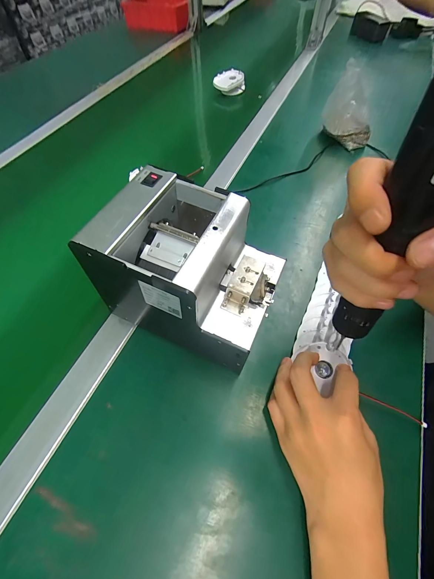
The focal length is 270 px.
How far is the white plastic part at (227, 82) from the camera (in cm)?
73.2
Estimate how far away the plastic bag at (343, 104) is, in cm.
54.3
